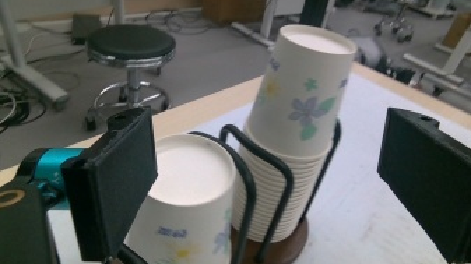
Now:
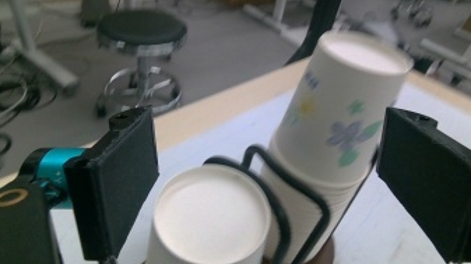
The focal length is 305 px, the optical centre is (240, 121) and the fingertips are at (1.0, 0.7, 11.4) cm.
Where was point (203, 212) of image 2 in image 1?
[178, 168]
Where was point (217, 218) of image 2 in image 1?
[189, 173]
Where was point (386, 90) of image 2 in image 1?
[335, 68]
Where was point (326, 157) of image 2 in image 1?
[289, 131]
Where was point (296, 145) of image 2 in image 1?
[264, 124]
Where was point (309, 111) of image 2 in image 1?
[273, 90]
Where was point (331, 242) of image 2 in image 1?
[305, 224]
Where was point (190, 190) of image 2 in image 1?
[167, 155]
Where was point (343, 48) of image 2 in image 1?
[299, 37]
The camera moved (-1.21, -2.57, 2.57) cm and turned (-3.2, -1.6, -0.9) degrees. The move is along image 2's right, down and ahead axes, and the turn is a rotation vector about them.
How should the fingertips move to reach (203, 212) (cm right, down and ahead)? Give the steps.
Match in image 1: (178, 168)
Lens distortion: small
Without the rotation = (178, 168) rotated by (3.2, 1.6, 0.9) degrees = (187, 150)
Shift in y = 150 - 212 = -62 px
Pixels from centre = 150 - 121 = 29 px
Depth = (focal length * move down - pixels from centre * move ahead) / shift = (305 * (-2.57) - 29 * 2.57) / (-62) = (-783.85 - 74.53) / (-62) = -858.38 / (-62) = 13.8 cm
Right of the camera = (x - centre x) * depth / focal length = (203 - 240) * 13.8 / 305 = -1.7 cm
Down from the camera = (y - centre y) * depth / focal length = (212 - 121) * 13.8 / 305 = 4.1 cm
From the fingertips = (right, down, depth) - fingertips = (-1.7, 4.1, 13.8) - (1.0, 0.7, 11.4) = (-2.7, 3.4, 2.4) cm
Between the fingers? no
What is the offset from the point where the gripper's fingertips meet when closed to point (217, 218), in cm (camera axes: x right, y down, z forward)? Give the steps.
Match in image 1: (189, 173)
Lens distortion: small
Without the rotation = (189, 173) rotated by (3.2, 1.6, 0.9) degrees = (197, 155)
Shift in y = 155 - 218 = -63 px
Pixels from centre = 155 - 121 = 34 px
Depth = (focal length * move down - pixels from centre * move ahead) / shift = (305 * (-2.57) - 34 * 2.57) / (-63) = (-783.85 - 87.38) / (-63) = -871.23 / (-63) = 13.8 cm
Right of the camera = (x - centre x) * depth / focal length = (217 - 240) * 13.8 / 305 = -1.0 cm
Down from the camera = (y - centre y) * depth / focal length = (218 - 121) * 13.8 / 305 = 4.4 cm
From the fingertips = (right, down, depth) - fingertips = (-1.0, 4.4, 13.8) - (1.0, 0.7, 11.4) = (-2.0, 3.7, 2.4) cm
Between the fingers? no
